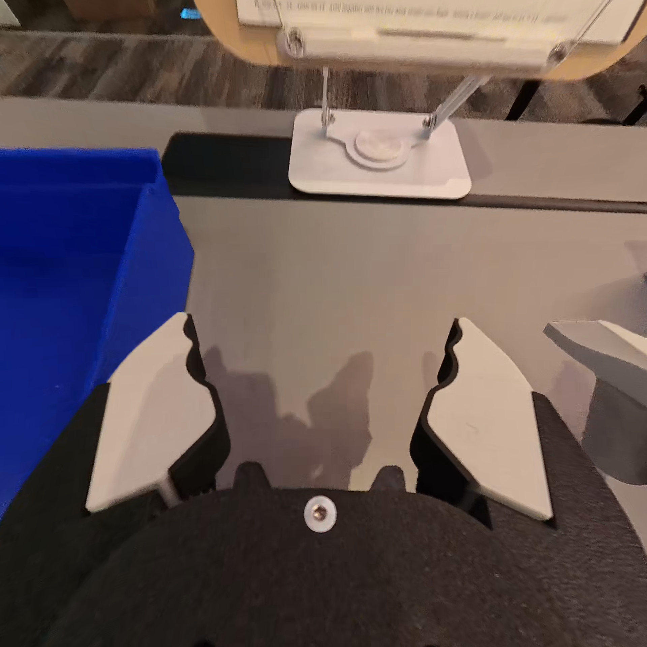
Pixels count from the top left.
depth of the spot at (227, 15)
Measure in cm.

19.7

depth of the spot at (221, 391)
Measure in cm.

22.8

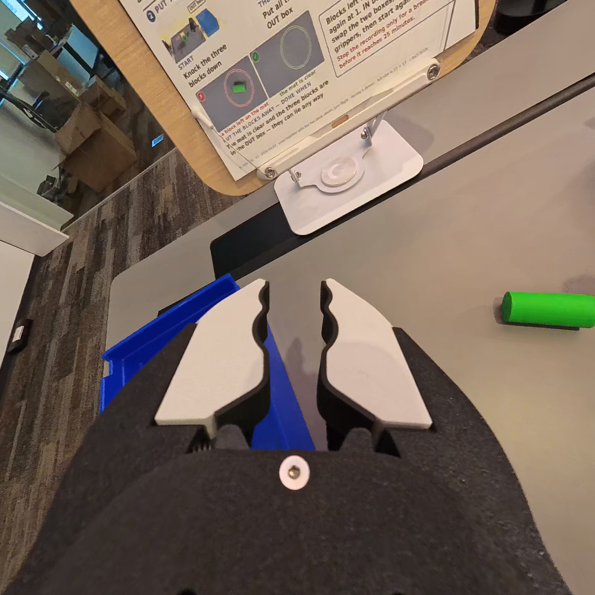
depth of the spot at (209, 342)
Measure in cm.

8.5

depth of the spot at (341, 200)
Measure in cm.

40.7

